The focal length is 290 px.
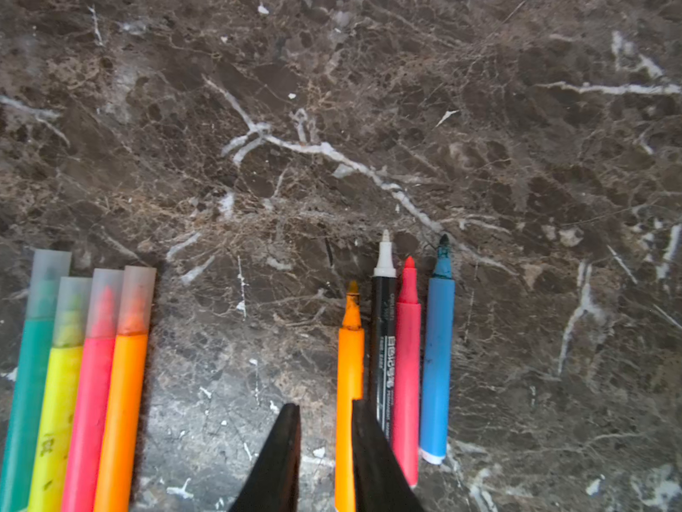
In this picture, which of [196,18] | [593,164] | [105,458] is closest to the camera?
[105,458]

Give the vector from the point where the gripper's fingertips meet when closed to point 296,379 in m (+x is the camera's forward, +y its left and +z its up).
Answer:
(0.075, 0.022, -0.018)

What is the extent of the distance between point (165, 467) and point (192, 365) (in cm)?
5.6

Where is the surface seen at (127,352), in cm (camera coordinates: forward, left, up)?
(15.0, 11.7, -4.9)

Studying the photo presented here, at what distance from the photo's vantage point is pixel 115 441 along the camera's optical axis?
14.7 centimetres

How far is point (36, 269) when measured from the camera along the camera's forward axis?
148mm

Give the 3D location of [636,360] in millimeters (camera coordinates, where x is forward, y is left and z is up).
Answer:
(198, -192, -63)

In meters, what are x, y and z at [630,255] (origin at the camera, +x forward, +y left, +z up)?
(0.202, -0.192, 0.000)

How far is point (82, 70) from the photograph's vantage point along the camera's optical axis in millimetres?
166

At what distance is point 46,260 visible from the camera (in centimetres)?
14.9

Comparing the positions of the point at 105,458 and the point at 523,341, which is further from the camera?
the point at 523,341

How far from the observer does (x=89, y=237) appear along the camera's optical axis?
16.2 cm

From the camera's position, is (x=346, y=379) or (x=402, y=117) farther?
(x=402, y=117)

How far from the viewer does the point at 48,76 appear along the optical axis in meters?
0.164

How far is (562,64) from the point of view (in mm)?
206

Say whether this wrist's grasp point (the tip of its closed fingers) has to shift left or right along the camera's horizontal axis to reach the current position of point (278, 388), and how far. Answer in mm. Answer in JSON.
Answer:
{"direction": "left", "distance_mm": 32}

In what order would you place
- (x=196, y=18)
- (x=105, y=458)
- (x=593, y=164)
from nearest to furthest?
1. (x=105, y=458)
2. (x=196, y=18)
3. (x=593, y=164)

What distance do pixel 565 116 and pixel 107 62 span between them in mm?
300

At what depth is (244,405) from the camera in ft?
0.545

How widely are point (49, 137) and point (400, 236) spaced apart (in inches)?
8.70

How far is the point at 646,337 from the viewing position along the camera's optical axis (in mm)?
200

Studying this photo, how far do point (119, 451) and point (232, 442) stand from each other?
0.058 m

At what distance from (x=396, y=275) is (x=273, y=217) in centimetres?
8.3

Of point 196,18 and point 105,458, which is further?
point 196,18

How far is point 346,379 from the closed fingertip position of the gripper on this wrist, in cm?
6.8

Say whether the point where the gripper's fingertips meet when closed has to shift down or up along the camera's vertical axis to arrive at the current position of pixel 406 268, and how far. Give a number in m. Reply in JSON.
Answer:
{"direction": "up", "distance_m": 0.043}

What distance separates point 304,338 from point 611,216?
21.7cm
